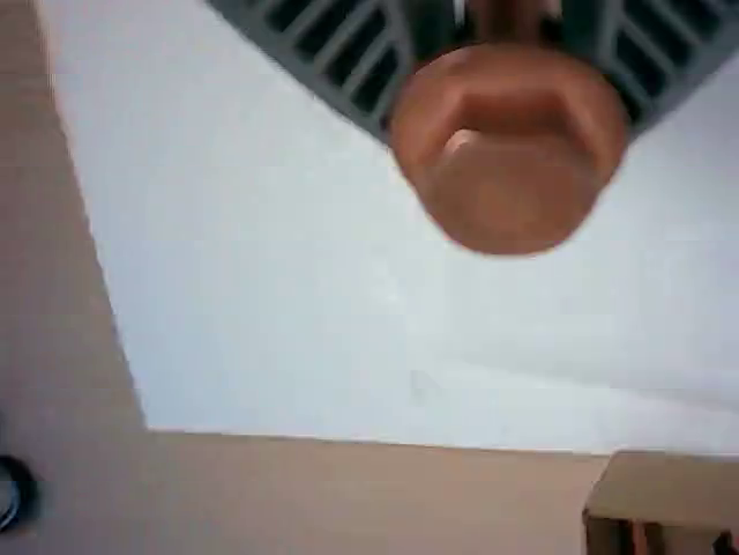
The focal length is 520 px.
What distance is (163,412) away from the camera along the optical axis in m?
0.30

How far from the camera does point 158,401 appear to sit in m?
0.29

